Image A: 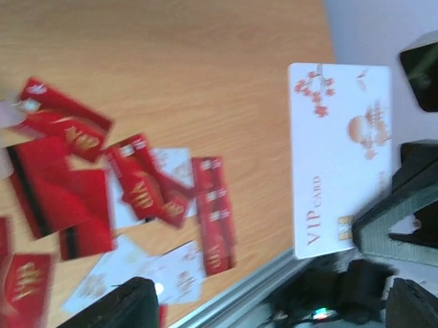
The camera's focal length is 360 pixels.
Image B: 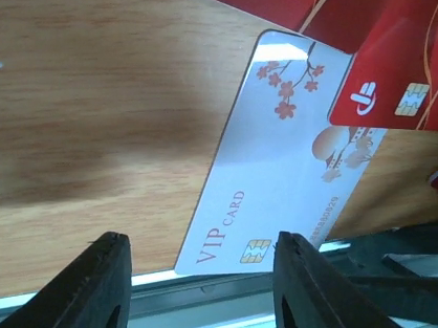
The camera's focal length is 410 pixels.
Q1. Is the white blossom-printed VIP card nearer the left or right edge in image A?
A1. right

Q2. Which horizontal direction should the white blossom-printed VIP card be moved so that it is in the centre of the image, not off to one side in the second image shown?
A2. left

